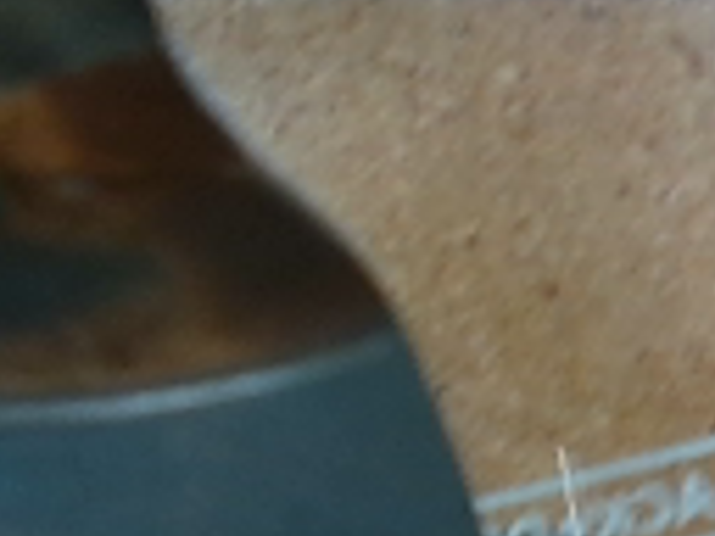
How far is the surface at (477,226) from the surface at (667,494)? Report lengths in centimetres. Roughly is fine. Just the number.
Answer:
5
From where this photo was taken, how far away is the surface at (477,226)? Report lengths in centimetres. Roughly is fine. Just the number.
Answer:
24
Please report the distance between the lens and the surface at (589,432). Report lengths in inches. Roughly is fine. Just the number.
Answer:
10
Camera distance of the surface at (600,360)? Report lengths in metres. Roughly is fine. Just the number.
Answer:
0.24
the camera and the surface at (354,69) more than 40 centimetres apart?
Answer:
No
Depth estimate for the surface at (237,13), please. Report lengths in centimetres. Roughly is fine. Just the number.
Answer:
24
